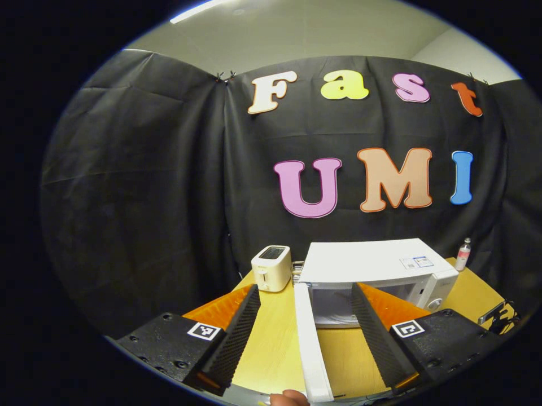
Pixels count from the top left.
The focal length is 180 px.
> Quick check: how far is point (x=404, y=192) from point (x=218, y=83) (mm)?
about 1150 millimeters
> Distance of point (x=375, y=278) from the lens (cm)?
about 31.5 centimeters
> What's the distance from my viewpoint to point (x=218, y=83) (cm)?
about 78.5 centimeters
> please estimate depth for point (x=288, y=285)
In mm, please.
about 672 millimeters
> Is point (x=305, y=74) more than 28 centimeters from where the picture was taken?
yep
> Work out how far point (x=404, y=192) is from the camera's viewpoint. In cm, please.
about 59.4 centimeters
